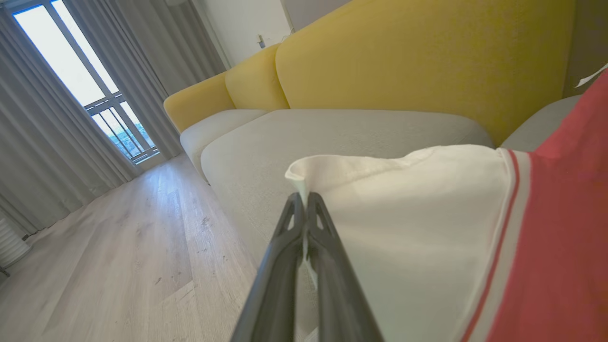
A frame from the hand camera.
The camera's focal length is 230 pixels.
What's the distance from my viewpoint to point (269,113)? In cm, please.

126.4 centimetres

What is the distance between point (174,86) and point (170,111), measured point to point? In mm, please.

868 millimetres

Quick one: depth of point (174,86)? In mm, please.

2804 millimetres

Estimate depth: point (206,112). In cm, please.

226.6 centimetres

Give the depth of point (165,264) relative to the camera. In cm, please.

105.9 centimetres

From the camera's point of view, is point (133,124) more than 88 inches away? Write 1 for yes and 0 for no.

1

